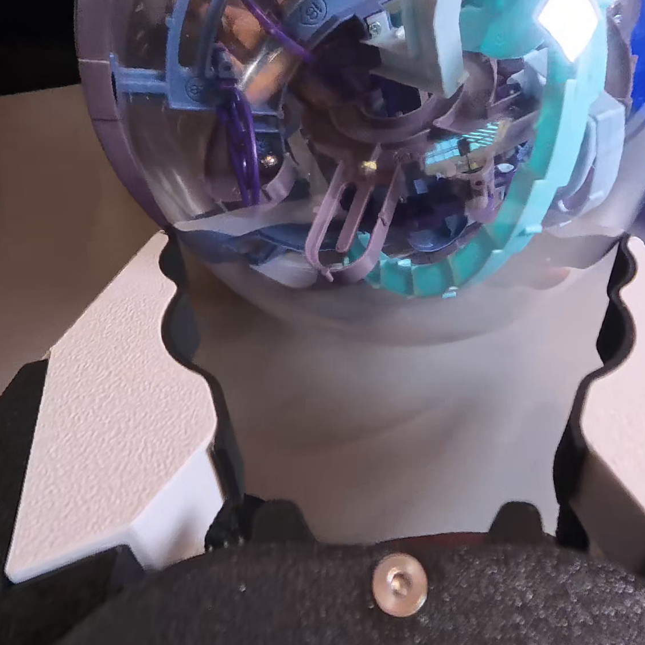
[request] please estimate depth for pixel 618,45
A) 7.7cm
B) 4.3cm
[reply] A
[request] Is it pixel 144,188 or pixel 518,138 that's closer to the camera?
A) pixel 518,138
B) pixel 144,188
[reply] A
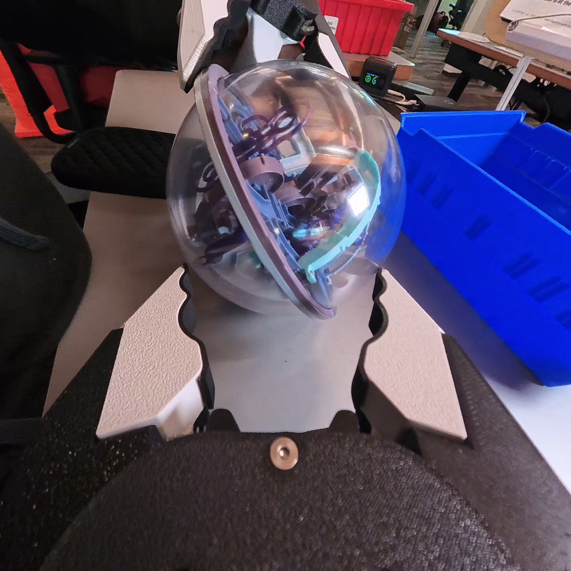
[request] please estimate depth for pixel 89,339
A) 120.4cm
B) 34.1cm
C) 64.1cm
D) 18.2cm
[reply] D
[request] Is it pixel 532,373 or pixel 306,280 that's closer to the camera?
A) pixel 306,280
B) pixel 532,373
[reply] A
